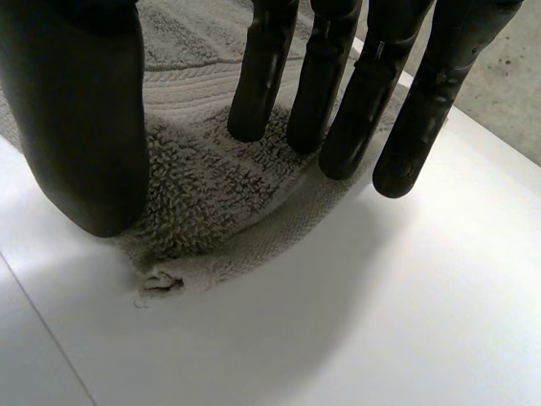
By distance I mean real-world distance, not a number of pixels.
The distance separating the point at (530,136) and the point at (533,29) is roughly 128 millimeters.
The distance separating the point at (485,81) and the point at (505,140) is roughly 81 millimeters.
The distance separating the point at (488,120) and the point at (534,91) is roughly 59 millimeters.
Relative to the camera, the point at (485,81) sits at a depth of 482 millimeters.
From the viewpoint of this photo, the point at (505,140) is 486 millimeters away.
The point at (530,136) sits 468 millimeters from the camera.
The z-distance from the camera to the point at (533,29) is 438 millimeters.
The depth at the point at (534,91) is 453 millimeters.
